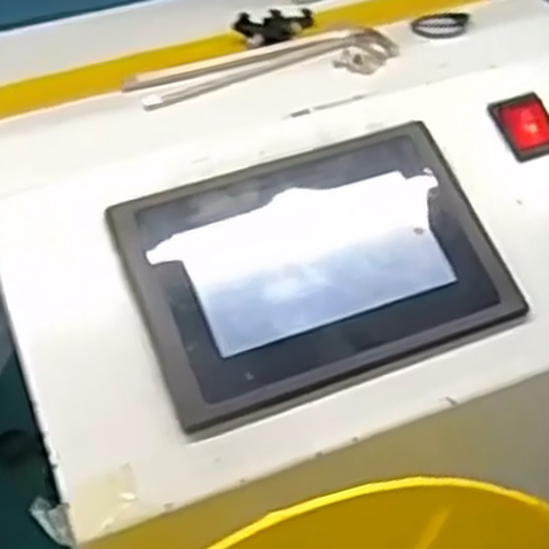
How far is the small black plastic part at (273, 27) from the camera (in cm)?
47.6
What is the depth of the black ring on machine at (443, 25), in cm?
48.1
